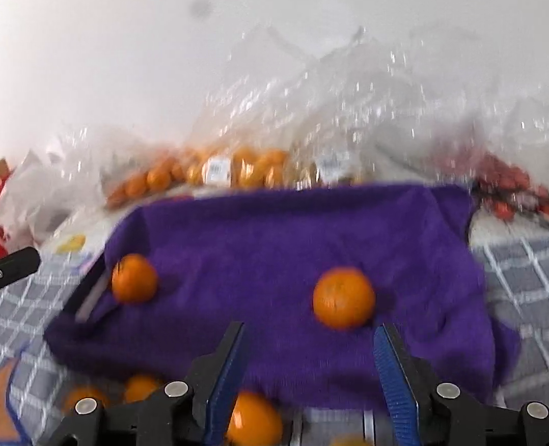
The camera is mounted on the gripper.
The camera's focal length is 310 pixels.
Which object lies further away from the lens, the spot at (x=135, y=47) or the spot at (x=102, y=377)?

The spot at (x=135, y=47).

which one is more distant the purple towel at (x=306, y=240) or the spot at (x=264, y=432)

The purple towel at (x=306, y=240).

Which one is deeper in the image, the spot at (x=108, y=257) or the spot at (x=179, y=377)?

The spot at (x=108, y=257).

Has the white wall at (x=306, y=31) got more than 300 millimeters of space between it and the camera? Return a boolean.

True

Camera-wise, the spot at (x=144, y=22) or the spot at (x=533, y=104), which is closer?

The spot at (x=533, y=104).

